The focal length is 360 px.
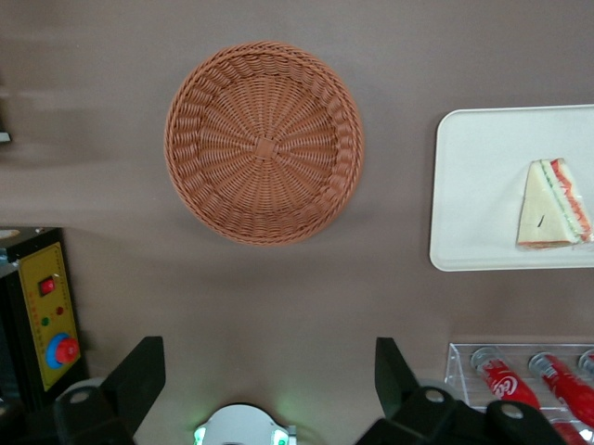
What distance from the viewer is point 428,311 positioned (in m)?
0.651

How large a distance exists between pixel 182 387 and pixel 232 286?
24.6 cm

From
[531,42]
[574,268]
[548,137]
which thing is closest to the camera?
[531,42]

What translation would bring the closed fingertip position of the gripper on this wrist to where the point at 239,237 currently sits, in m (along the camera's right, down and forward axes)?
(-0.081, -0.036, 0.400)

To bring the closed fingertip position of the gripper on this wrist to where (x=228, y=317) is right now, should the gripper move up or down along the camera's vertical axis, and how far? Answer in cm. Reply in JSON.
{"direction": "down", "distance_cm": 11.5}

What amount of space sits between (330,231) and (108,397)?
20.35 inches

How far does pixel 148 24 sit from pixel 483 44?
499 mm

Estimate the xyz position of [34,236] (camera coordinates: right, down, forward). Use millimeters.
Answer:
(-416, 15, 562)

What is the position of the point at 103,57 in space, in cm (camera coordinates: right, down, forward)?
(-30.2, -26.3, 55.0)

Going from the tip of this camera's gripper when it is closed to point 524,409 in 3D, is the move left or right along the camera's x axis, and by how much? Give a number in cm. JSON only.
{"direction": "right", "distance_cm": 7.2}

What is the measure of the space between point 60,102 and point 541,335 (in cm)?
92.0

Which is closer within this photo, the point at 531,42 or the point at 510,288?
the point at 531,42

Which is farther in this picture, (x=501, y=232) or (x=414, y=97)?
(x=501, y=232)

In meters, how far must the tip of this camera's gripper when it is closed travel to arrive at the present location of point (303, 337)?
0.533

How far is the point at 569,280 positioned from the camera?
2.057 feet

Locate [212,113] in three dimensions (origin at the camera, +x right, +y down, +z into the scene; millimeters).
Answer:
(-135, -176, 553)

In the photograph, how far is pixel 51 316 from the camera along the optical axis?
0.595 metres

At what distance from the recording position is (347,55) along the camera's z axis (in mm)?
539

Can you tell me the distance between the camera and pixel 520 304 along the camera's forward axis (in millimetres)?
642

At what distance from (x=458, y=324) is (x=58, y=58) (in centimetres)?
80.1

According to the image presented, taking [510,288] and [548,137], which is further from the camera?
[510,288]

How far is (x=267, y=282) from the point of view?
2.113ft

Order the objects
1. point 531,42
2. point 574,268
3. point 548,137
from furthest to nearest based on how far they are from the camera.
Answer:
1. point 574,268
2. point 548,137
3. point 531,42

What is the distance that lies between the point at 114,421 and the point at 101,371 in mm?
745

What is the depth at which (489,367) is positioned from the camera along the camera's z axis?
612 mm

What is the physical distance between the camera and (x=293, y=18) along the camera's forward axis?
0.527m

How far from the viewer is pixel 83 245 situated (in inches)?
24.97
